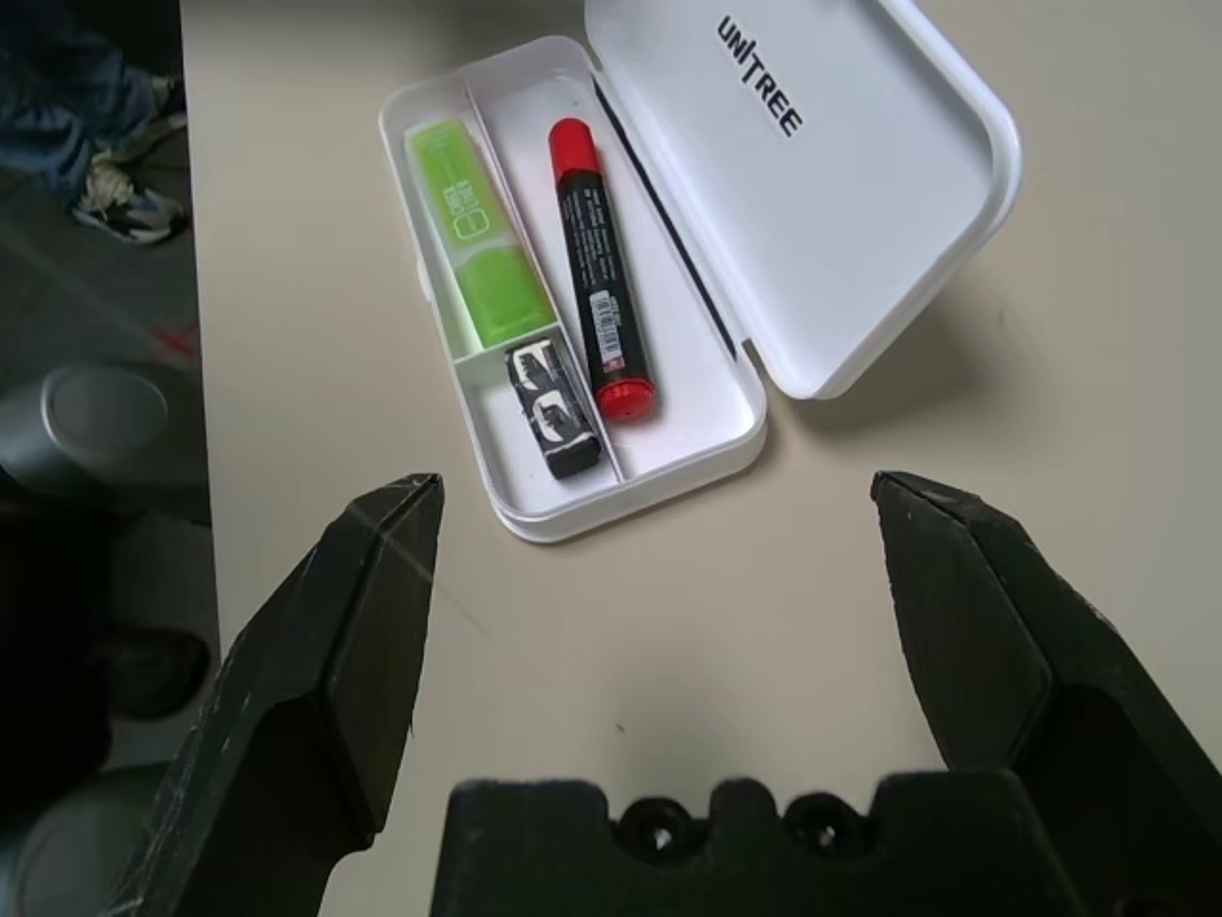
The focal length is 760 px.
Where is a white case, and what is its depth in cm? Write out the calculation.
Location: (682, 444)
Endpoints: (437, 323), (1002, 104)
Apparent span = √((1002 − 437)² + (323 − 104)²) = 606 px
True span ≈ 16.9 cm
Depth = focal length × true span / apparent span = 760 × 16.9 / 606 = 21.2 cm
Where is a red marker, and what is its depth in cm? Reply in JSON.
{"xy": [604, 287], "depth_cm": 23.9}
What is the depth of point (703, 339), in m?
0.240
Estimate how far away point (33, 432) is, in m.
0.402
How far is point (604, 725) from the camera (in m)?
0.196
